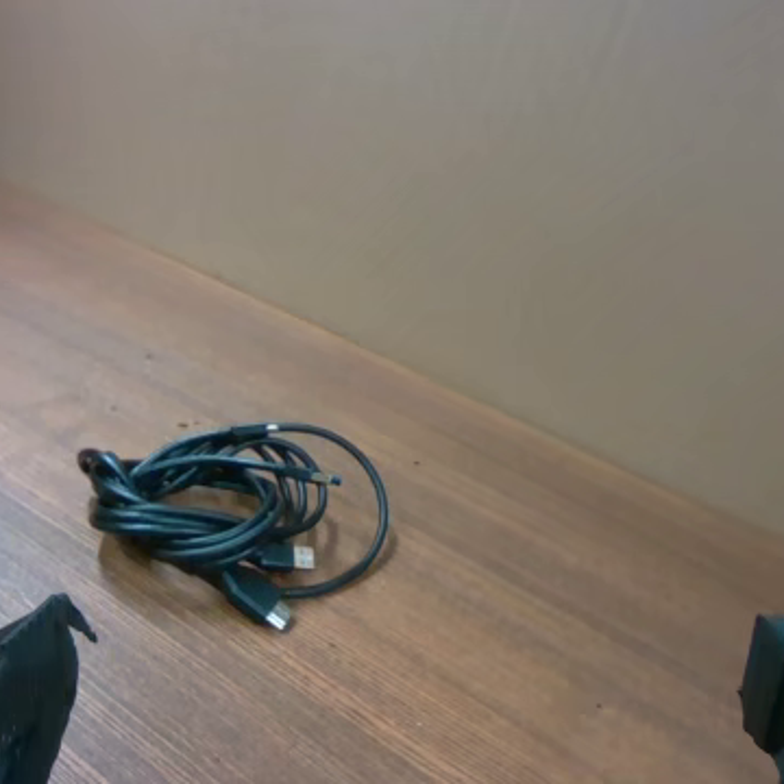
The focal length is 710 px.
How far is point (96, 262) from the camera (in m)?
0.709
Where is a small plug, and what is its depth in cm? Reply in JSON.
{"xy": [251, 595], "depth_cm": 34.6}
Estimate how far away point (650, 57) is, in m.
0.541
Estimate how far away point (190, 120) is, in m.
0.735
